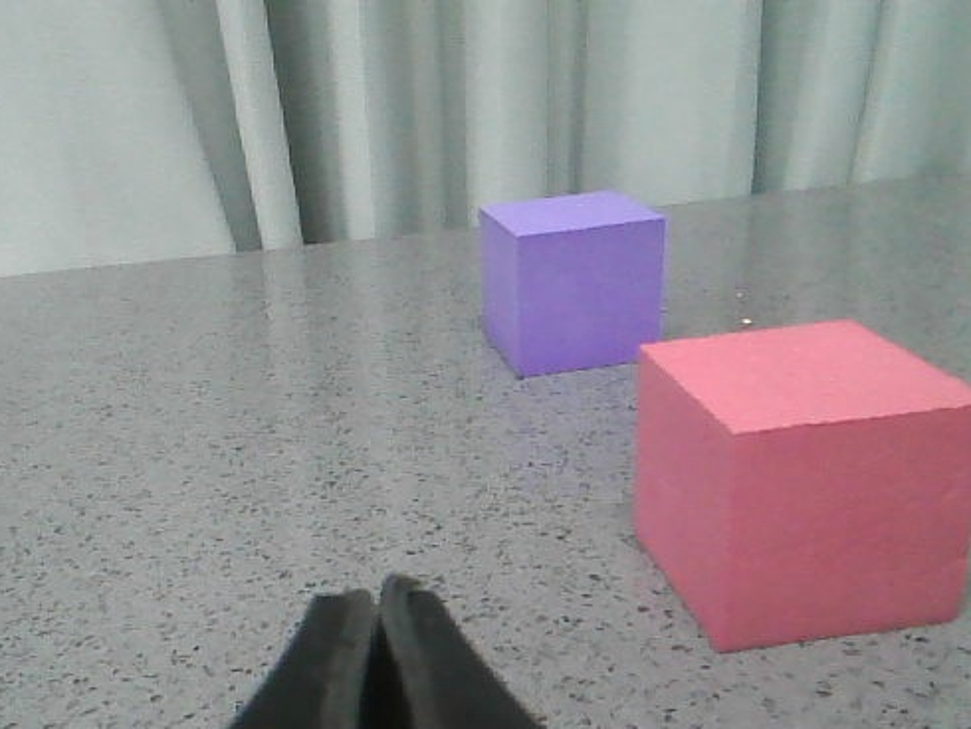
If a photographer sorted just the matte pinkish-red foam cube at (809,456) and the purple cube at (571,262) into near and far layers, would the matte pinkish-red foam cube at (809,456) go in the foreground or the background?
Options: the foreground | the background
the foreground
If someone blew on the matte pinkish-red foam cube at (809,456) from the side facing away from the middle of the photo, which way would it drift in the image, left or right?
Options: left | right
left
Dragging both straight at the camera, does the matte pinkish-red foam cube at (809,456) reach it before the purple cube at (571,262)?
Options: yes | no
yes
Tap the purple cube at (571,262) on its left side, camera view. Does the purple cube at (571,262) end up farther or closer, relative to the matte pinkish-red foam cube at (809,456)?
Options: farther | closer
closer
